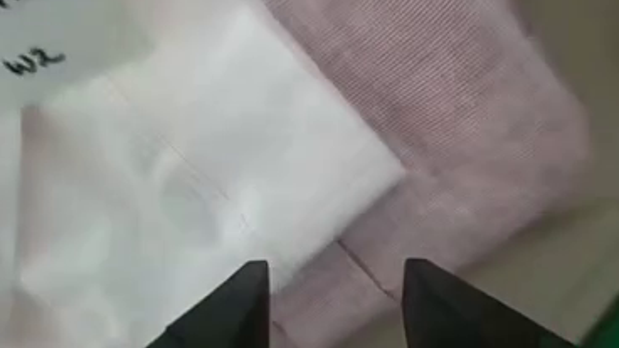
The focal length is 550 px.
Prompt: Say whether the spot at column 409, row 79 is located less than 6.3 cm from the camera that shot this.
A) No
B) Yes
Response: A

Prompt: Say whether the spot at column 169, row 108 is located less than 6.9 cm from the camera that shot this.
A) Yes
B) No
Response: B

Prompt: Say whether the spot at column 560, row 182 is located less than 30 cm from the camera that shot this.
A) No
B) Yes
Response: B

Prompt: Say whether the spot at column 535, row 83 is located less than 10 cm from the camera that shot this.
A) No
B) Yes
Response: A

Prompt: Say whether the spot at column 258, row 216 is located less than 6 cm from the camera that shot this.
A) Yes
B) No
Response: B

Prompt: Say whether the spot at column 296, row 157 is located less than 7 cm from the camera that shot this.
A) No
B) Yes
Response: A

